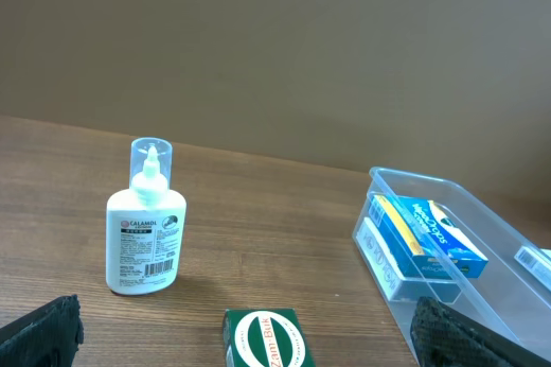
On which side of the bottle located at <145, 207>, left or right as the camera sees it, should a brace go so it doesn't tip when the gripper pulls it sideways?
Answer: Right
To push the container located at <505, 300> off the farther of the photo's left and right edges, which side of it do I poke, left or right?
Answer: Right
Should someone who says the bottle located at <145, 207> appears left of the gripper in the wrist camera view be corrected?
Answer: No
